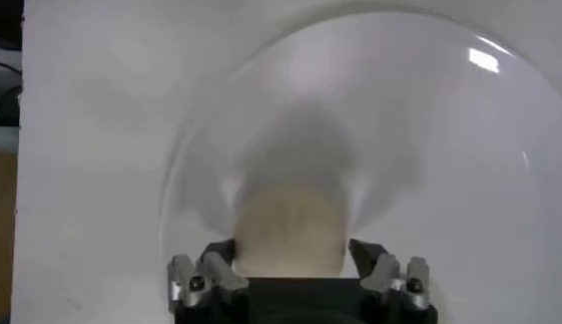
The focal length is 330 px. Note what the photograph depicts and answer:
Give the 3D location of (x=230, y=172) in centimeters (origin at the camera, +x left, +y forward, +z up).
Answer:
(3.6, 23.8, -0.7)

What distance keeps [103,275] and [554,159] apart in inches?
13.56

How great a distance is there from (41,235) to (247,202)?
0.495 ft

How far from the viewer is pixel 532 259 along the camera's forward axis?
25.0cm

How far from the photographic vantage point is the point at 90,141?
0.785ft

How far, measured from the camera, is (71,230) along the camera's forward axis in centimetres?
23.6

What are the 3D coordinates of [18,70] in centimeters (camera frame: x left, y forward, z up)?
(59.5, 74.9, 20.6)

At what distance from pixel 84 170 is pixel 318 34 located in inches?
7.60

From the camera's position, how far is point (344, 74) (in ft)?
0.794

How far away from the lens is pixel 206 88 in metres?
0.244

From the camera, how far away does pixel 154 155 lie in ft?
0.791

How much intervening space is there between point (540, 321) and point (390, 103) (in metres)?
0.201

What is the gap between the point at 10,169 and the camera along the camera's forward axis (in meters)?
0.920

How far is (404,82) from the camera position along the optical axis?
0.245 meters

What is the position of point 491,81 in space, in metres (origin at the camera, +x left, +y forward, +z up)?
(-0.154, 0.244, 0.059)

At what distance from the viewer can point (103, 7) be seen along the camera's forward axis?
24.3 cm

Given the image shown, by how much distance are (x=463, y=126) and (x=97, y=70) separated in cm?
27.3

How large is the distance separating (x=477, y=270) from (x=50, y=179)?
323 mm
